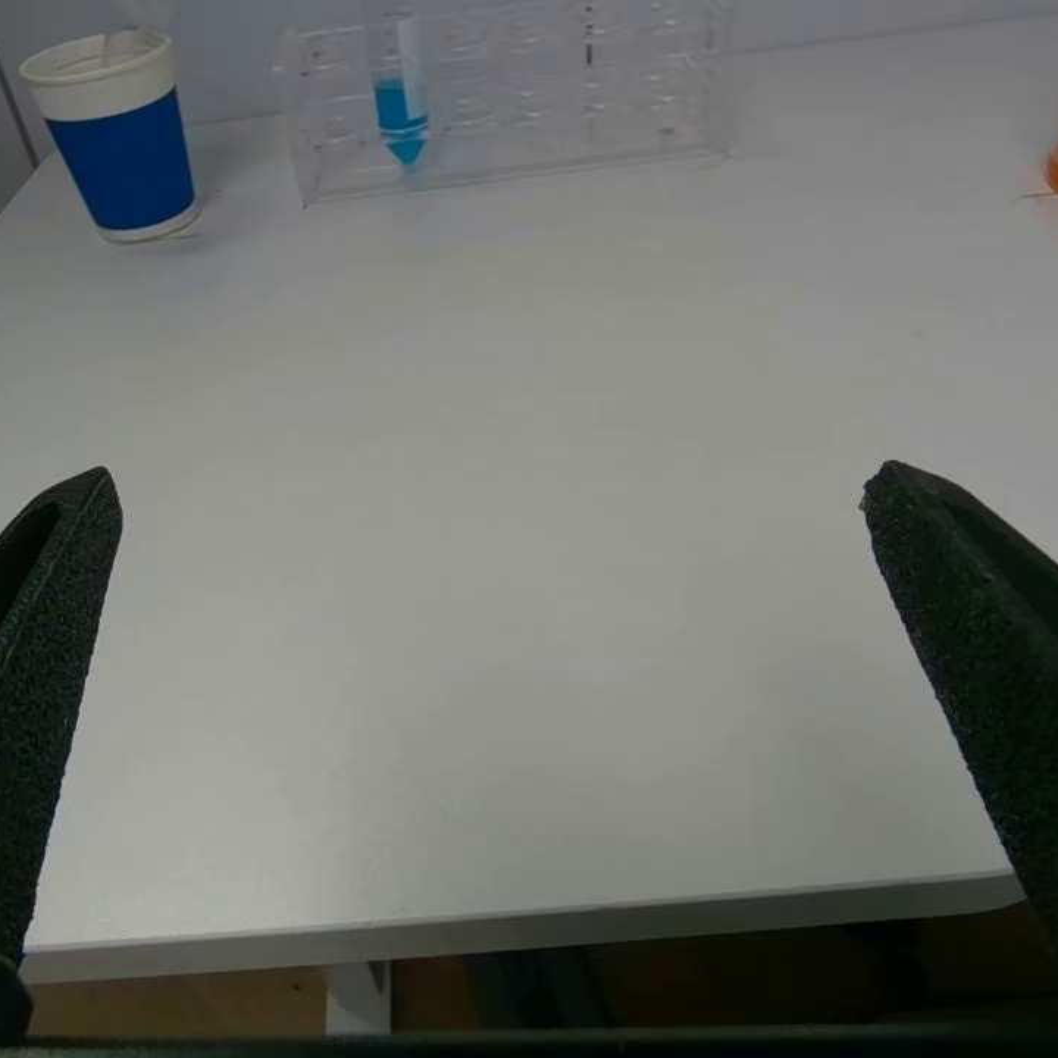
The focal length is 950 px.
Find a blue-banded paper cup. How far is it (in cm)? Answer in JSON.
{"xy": [118, 138], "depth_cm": 47.6}
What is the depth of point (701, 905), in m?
0.215
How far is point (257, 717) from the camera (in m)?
0.269
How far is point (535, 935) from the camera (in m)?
0.219
